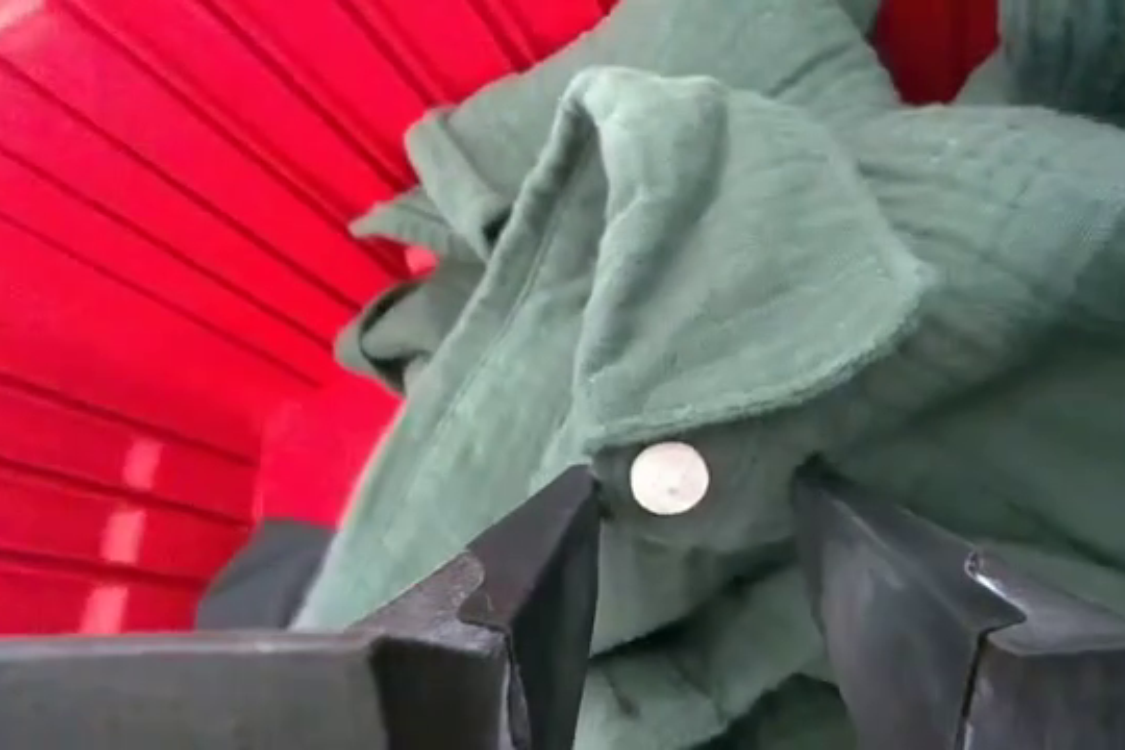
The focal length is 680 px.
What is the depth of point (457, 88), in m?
0.218
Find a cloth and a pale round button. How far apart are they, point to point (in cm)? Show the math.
Cloth: at (953, 298), depth ≈ 8.4 cm
Pale round button: at (671, 476), depth ≈ 9.4 cm
Difference in the image plane ≈ 4.2 cm
Depth difference = 9.4 - 8.4 = 1.0 cm
Straight-line distance = sqrt(difference in the image plane^2 + depth difference^2) = sqrt(4.2^2 + 1.0^2) = 4.3 cm
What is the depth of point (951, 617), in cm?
6.1
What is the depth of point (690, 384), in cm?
8.9
